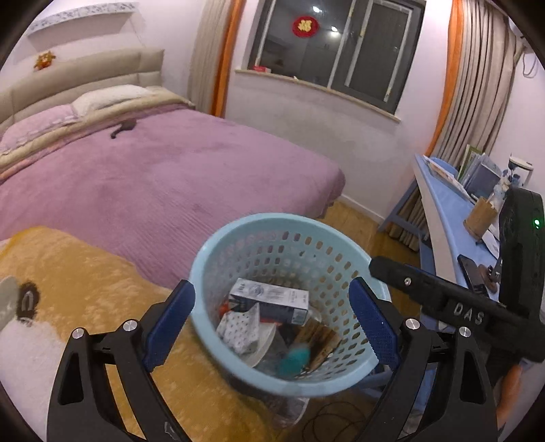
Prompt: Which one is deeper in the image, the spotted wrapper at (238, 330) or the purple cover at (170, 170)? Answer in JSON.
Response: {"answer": "purple cover"}

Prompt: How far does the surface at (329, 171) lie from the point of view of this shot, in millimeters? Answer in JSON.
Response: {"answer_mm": 1036}

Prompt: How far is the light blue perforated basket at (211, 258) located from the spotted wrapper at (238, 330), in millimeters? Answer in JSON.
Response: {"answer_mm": 113}

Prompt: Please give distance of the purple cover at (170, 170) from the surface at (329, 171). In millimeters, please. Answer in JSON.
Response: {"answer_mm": 758}

